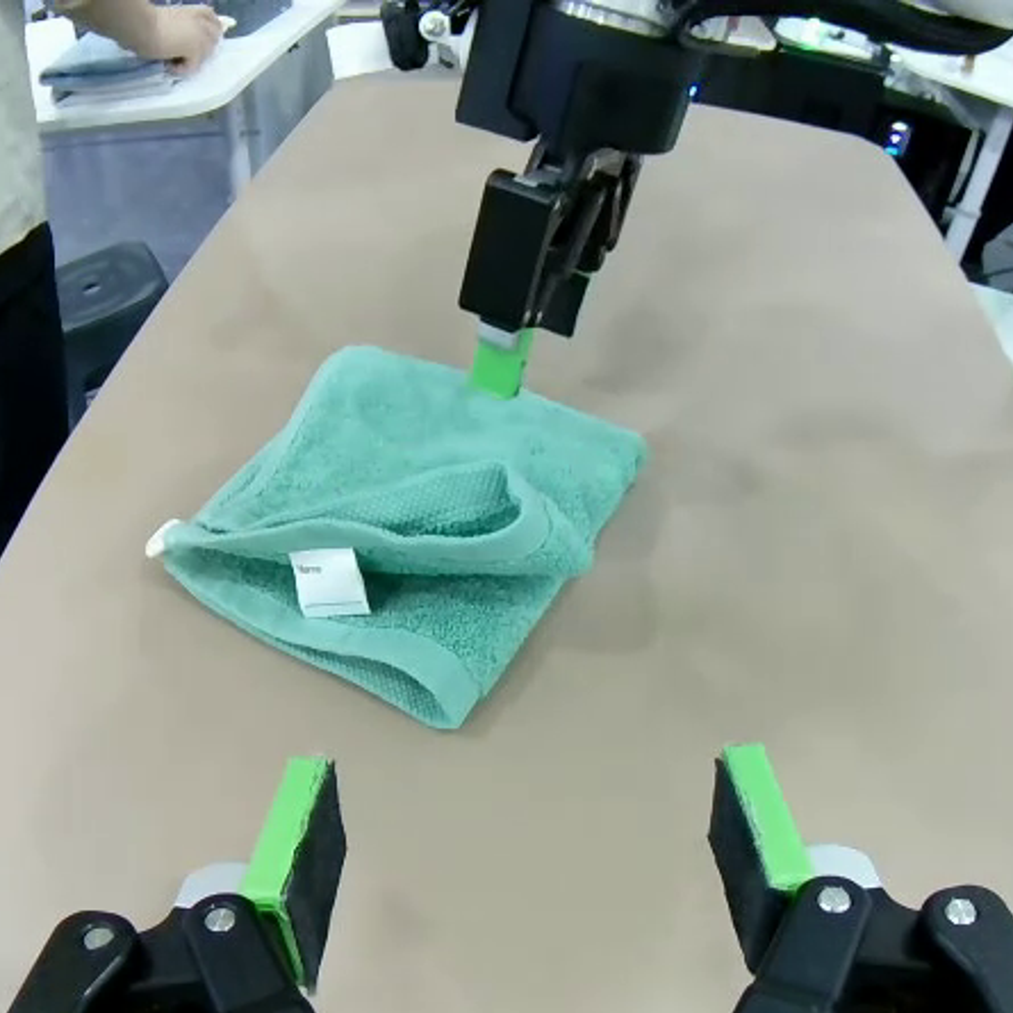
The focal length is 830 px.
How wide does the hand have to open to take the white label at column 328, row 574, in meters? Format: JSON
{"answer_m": 0.029}
